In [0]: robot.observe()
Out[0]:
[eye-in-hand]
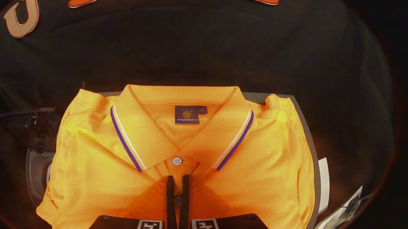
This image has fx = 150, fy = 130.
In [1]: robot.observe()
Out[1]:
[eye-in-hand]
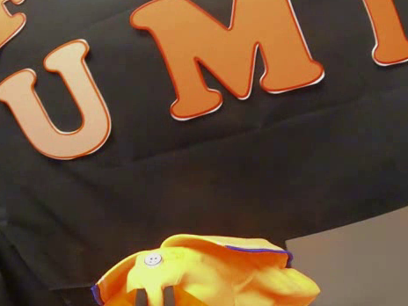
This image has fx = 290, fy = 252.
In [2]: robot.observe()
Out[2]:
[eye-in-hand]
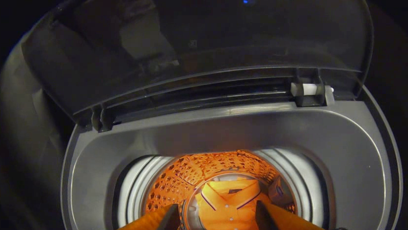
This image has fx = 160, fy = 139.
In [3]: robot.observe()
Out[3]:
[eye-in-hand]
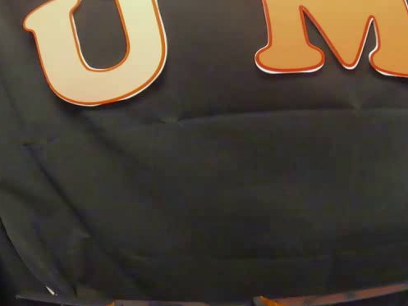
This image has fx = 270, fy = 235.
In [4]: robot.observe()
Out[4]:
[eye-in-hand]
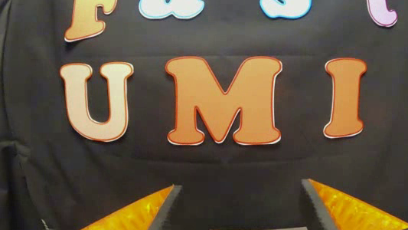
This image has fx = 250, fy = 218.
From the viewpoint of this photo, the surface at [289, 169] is seventy-nine centimetres away.
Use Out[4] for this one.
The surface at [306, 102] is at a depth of seventy-five centimetres.
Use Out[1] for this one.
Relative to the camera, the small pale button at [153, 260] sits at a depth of fourteen centimetres.
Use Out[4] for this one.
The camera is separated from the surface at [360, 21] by seventy-one centimetres.
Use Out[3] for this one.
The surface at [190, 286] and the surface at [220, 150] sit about forty-five centimetres from each other.
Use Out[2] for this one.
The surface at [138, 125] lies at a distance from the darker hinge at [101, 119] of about five centimetres.
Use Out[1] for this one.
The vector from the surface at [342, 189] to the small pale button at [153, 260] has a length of seventy-two centimetres.
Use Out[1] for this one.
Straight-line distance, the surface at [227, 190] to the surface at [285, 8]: fifty-three centimetres.
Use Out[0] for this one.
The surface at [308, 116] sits ninety-six centimetres from the camera.
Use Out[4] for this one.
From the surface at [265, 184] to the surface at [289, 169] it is ten centimetres.
